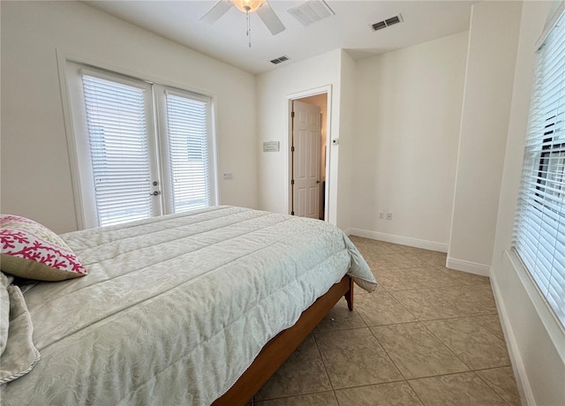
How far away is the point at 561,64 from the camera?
1229mm

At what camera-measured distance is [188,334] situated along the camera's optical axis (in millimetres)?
801

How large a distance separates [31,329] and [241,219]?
1444mm

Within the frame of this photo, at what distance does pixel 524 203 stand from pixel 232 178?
11.4 ft

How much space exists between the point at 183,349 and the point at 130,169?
269 centimetres

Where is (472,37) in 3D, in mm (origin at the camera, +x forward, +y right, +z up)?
(2445, 1937, 1685)

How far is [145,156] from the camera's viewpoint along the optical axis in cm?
298

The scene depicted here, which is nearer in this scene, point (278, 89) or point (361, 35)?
point (361, 35)

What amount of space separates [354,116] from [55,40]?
11.9 ft

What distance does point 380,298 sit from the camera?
7.17 ft

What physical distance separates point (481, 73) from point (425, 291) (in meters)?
2.24

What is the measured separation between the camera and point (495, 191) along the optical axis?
2.46 meters

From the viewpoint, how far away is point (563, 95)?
120 centimetres

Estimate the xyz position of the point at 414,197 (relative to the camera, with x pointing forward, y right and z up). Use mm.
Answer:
(3467, 1905, 83)

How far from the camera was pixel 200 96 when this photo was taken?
11.5ft

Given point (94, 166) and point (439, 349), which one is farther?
point (94, 166)

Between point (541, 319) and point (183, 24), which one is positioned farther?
point (183, 24)

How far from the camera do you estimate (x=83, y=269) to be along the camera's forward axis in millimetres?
1031

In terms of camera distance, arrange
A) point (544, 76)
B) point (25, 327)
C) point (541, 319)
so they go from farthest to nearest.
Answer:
1. point (544, 76)
2. point (541, 319)
3. point (25, 327)

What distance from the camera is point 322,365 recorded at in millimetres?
1478

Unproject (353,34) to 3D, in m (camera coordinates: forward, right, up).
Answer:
(2.97, 0.88, 2.08)

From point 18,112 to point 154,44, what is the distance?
1.61m

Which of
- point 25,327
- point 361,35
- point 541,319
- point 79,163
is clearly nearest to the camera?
point 25,327
